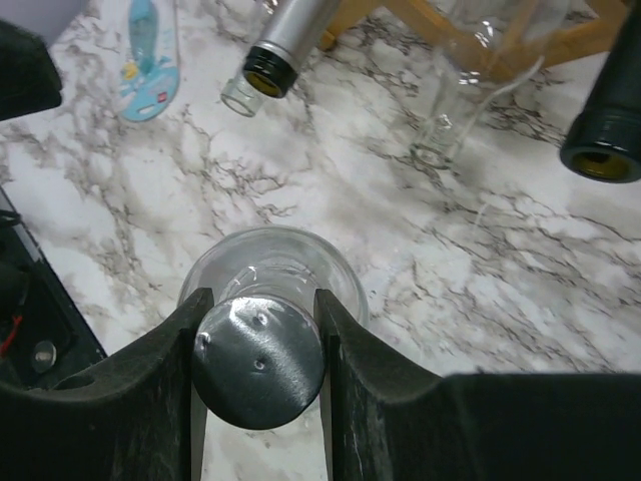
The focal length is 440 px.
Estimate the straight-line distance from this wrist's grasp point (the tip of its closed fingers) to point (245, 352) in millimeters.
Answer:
46

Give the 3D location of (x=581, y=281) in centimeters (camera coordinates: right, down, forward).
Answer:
(17.0, 2.7, 29.7)

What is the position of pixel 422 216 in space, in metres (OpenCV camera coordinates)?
(0.076, -0.018, 0.337)

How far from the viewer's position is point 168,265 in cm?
38.9

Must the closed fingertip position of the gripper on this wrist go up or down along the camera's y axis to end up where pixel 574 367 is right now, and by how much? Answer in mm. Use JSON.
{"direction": "down", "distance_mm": 60}

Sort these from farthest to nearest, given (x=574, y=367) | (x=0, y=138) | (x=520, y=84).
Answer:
(x=0, y=138) > (x=520, y=84) > (x=574, y=367)

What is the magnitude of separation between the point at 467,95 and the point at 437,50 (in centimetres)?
5.6

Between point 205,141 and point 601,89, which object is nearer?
point 601,89

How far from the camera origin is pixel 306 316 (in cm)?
10.6

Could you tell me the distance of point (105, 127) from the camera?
1.506ft

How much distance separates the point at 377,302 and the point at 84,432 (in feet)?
0.955

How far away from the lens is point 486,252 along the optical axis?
318 mm

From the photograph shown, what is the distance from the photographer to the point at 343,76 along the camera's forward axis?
390 millimetres

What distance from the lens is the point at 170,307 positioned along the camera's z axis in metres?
0.377

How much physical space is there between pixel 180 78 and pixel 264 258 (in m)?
0.345

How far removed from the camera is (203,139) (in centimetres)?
41.5

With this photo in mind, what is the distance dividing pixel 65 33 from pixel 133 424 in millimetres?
624

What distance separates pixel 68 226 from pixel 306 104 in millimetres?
279

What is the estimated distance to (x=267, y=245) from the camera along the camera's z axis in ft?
0.603

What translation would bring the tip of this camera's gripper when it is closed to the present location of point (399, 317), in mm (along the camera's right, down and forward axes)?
(75, 36, 174)

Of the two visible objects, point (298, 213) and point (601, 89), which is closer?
point (601, 89)

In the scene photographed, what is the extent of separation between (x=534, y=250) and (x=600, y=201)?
0.053m

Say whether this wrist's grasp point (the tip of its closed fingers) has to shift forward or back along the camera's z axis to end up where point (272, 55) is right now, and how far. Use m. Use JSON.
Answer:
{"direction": "forward", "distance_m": 0.065}

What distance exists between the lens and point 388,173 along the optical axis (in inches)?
13.92

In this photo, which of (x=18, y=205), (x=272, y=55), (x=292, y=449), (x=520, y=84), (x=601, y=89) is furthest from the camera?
(x=18, y=205)

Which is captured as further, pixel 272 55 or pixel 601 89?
pixel 272 55

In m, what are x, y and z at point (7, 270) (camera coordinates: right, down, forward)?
(-0.310, 0.029, 0.401)
